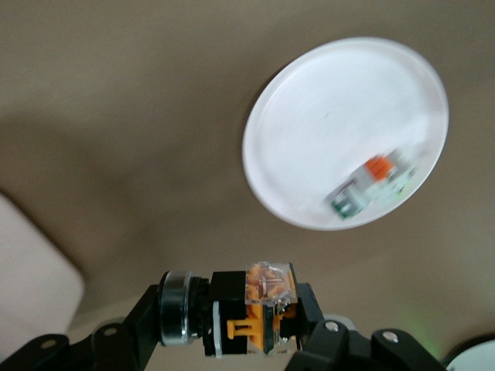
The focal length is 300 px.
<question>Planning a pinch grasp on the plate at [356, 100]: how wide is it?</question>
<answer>19.3 cm.</answer>
